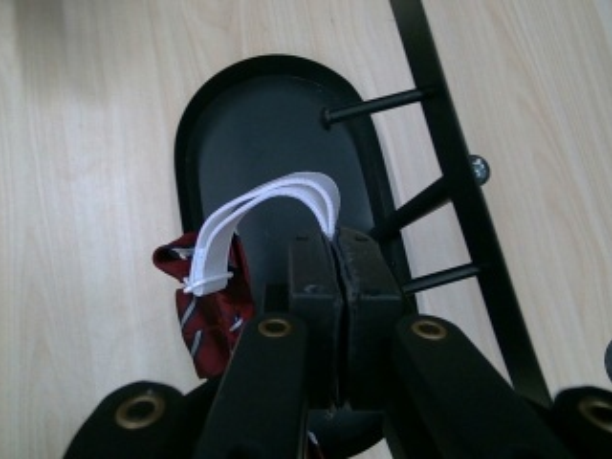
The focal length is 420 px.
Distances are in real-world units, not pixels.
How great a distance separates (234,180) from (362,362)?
0.267 metres

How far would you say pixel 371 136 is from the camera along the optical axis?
324 mm

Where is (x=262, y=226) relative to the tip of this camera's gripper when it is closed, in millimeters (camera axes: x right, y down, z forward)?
(-37, -11, 212)

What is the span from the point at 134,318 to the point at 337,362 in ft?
0.886

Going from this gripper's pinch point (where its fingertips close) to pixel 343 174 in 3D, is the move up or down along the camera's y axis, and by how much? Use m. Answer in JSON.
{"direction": "up", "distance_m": 0.052}

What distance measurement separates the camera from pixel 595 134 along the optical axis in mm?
359

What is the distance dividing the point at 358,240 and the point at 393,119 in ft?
0.875

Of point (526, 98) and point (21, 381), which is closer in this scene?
point (21, 381)

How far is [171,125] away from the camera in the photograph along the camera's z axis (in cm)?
33.6

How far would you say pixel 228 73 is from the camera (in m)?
0.325

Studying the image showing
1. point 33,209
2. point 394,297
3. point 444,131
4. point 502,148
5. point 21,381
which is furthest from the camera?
point 502,148

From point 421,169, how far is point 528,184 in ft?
0.292

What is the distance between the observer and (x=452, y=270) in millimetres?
148

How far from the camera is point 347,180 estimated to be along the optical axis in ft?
1.098

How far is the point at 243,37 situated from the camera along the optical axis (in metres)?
0.352

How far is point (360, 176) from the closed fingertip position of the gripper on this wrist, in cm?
23.2

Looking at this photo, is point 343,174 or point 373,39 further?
point 373,39

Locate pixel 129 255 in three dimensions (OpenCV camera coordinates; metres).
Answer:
(-0.139, 0.020, 0.317)

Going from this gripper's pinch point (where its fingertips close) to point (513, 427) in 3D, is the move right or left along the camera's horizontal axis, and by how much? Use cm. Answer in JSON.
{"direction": "right", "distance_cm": 2.2}

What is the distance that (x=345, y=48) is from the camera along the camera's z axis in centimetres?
35.6

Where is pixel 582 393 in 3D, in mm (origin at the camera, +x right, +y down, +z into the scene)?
(38, 23, 59)

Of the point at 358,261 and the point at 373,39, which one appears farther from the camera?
the point at 373,39

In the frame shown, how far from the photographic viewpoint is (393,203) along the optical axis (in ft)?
1.062

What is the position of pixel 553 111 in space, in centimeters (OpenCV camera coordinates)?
(20.9, -10.0, 36.0)

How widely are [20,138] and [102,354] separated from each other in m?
0.188

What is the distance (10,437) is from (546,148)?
1.556 ft

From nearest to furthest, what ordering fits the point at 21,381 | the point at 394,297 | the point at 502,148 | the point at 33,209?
the point at 394,297
the point at 21,381
the point at 33,209
the point at 502,148
